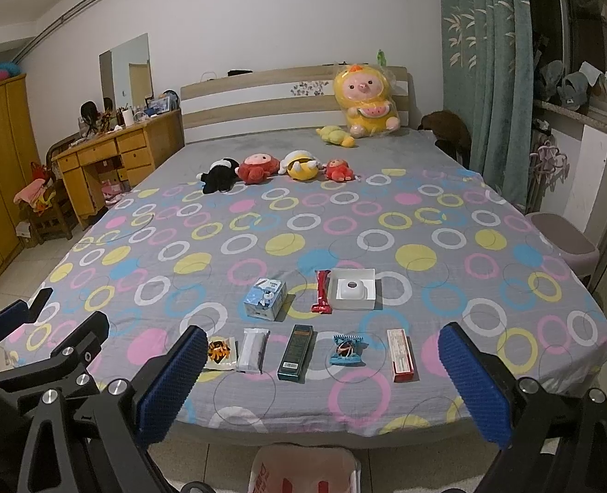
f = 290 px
- i need the depth for the blue candy wrapper
Reply in plain English.
- Its depth is about 17.7 in.
- what depth is the red box at
Reply in plain English.
- Close to 16.9 in.
